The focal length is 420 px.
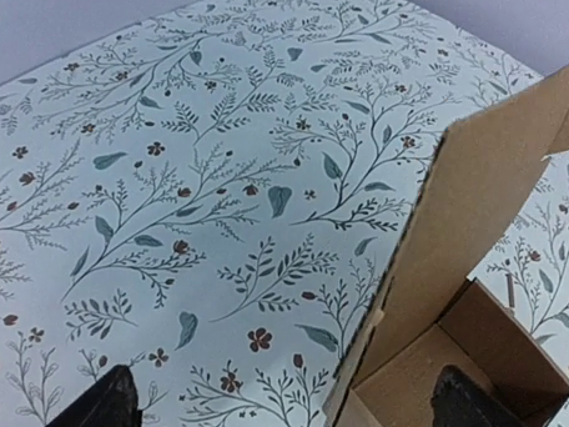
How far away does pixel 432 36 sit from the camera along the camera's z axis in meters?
0.55

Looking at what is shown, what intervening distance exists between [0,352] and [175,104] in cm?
28.6

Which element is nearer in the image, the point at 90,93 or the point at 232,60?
the point at 90,93

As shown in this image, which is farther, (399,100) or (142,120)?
(399,100)

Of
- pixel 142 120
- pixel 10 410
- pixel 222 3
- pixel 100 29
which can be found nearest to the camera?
pixel 10 410

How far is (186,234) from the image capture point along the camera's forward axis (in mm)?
324

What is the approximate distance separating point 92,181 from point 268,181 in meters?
0.15

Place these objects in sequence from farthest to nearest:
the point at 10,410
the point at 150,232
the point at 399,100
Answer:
the point at 399,100 > the point at 150,232 > the point at 10,410

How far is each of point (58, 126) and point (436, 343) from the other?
39.6 cm

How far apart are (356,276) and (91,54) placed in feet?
1.35

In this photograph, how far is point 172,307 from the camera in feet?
0.94

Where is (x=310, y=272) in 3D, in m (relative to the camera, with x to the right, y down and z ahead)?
(0.019, 0.044, 0.312)

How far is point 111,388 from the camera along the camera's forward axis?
0.271ft

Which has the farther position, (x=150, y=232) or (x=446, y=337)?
(x=150, y=232)

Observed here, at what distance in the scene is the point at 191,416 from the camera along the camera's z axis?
24.3cm

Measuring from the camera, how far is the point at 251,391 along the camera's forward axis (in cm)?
25.6

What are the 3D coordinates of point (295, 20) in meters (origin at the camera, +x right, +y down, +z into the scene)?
(0.015, -0.262, 0.539)

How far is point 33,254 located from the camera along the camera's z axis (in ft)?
0.98

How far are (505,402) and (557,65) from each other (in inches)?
20.87

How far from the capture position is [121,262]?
0.994 ft

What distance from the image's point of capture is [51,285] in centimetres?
28.5

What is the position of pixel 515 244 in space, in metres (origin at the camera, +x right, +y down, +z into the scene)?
(0.204, 0.030, 0.338)
